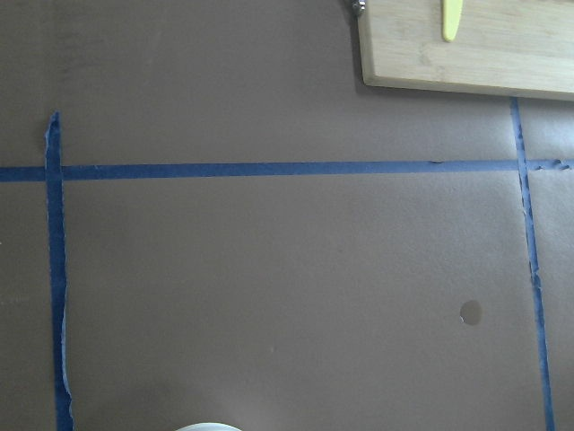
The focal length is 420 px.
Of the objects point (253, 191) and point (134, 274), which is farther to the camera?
point (253, 191)

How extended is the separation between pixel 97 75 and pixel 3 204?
10.6cm

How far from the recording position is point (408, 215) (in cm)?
35.8

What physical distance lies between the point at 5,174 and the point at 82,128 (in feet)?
0.18

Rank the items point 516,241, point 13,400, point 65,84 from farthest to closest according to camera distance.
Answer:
point 516,241, point 65,84, point 13,400

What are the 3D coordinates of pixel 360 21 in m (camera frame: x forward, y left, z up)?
(0.353, -0.062, 0.167)

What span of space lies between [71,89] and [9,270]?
127mm

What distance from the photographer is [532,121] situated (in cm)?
41.0

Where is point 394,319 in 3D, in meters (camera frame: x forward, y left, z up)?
(0.346, -0.088, -0.084)

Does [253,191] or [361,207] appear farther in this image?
[361,207]

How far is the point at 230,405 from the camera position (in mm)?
300

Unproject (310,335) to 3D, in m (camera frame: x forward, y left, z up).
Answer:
(0.323, -0.018, -0.091)

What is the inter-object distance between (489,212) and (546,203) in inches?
2.82

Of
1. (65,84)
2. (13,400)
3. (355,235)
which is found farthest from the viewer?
(355,235)

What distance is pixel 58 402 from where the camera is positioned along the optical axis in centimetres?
26.7

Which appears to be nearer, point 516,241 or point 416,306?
point 416,306

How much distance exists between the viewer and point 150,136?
29.8 centimetres

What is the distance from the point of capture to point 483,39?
380 millimetres

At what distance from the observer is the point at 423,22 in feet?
1.19

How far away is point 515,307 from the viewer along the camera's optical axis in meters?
0.39

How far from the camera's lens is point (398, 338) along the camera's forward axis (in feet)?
1.13

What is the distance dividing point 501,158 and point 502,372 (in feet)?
0.64

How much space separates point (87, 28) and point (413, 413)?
0.39 meters
